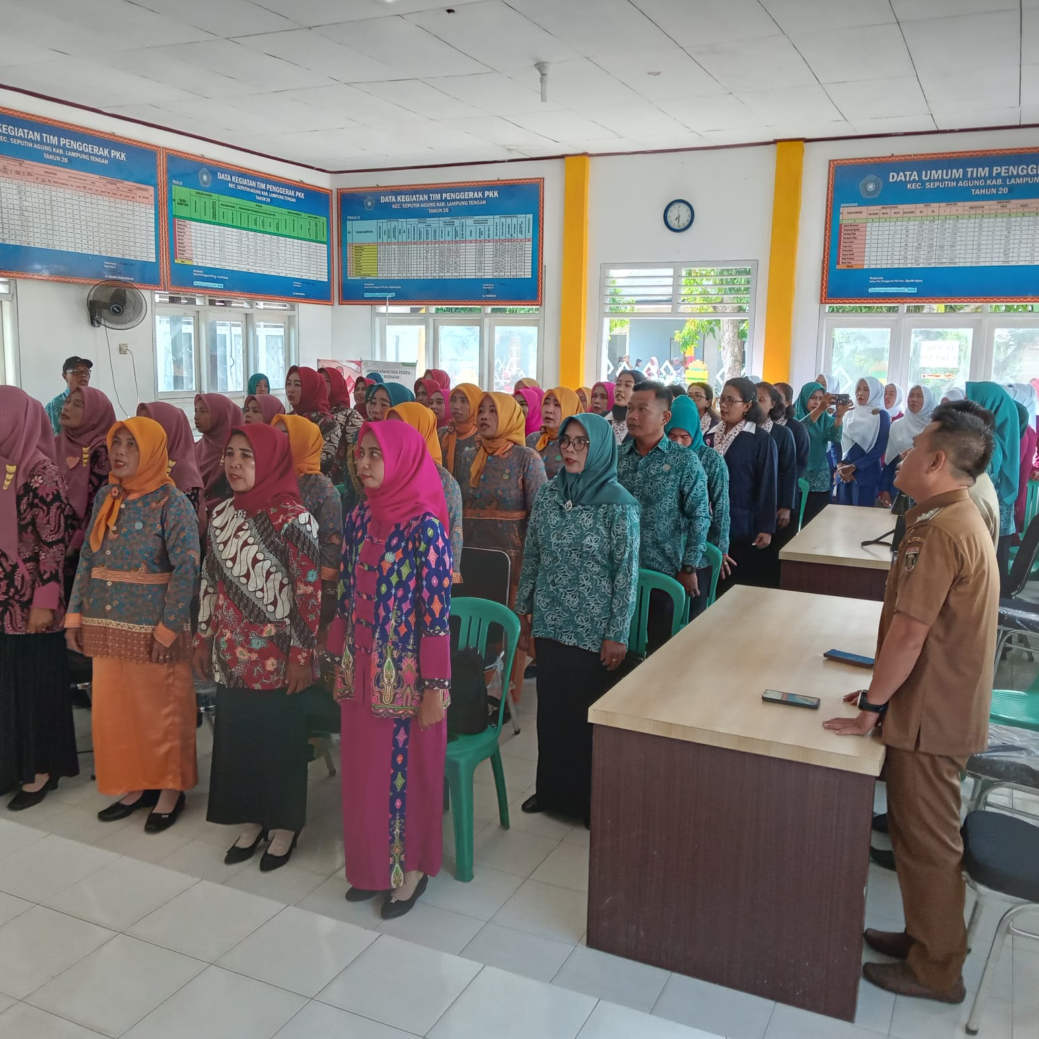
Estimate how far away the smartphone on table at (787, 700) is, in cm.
228.9
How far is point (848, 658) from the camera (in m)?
2.62
